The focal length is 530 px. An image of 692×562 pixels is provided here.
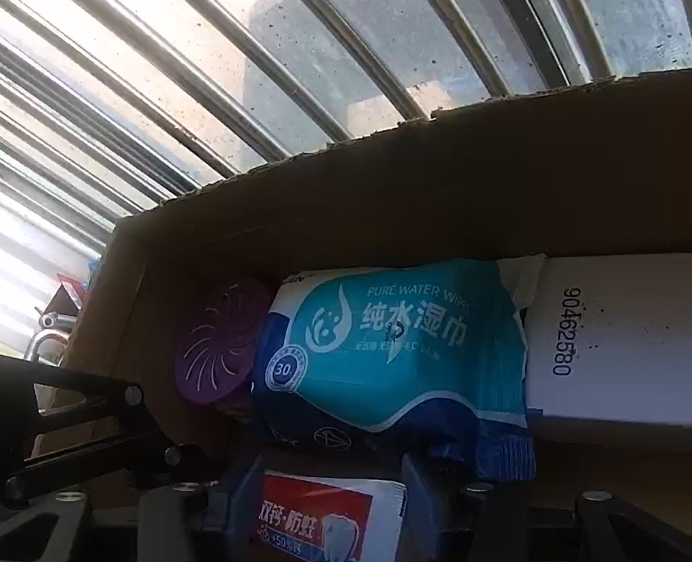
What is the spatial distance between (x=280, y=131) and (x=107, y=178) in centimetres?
47.2

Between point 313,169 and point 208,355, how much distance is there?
111 millimetres

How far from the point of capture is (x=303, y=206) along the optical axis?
0.615ft

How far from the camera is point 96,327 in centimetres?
22.4

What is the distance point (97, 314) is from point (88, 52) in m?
0.605

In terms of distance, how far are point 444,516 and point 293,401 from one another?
101 millimetres

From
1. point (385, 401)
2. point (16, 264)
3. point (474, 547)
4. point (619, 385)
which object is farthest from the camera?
point (16, 264)

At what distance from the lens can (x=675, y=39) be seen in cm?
47.4

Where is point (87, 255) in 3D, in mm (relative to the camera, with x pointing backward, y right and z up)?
(-1412, -738, 84)

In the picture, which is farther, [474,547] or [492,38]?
[492,38]

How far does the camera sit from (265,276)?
24.4 cm

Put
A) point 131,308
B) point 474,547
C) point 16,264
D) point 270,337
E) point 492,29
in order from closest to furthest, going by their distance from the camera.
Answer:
point 474,547 < point 270,337 < point 131,308 < point 492,29 < point 16,264

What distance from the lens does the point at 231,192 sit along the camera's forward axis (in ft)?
0.624

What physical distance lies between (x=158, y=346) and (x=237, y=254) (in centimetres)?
6.1

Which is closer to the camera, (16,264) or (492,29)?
(492,29)

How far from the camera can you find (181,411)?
25.0cm

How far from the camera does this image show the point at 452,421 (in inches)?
5.98

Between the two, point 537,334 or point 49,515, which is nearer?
point 49,515

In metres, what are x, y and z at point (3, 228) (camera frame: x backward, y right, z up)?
(-1.309, -0.974, 0.169)

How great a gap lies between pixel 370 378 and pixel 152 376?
12.8 centimetres

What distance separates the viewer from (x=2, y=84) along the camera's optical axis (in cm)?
76.1

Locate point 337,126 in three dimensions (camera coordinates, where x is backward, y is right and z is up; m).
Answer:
(-0.681, -0.011, 0.203)

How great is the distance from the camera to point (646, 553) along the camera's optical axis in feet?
0.215
